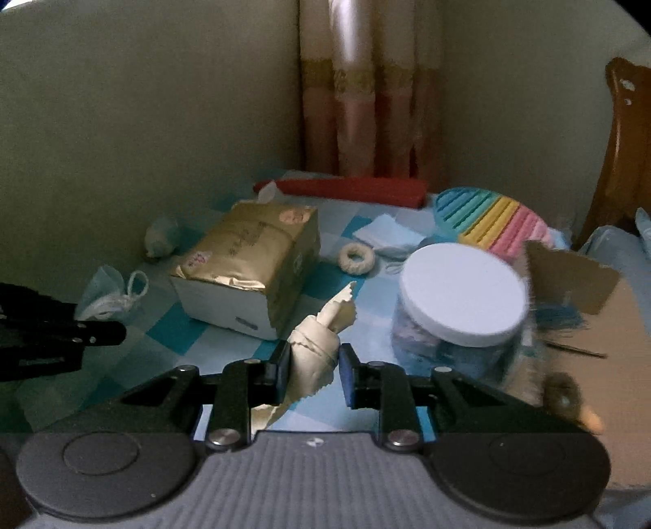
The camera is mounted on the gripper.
Of the rainbow bubble toy and the gold-wrapped box, the camera is closer to the gold-wrapped box.
The distance between the lens and the knotted cream cloth at (322, 342) is 14.6 cm.
The segment joining the white folded cloth at (387, 232) and the white lid at (464, 293) has a length of 15.2 cm.
The white folded cloth at (387, 232) and the curtain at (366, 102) differ in depth, and the closer of them is the white folded cloth.
The distance from the camera to the red roll comes out to 43.8 cm.
The gold-wrapped box measures 10.3 cm across.
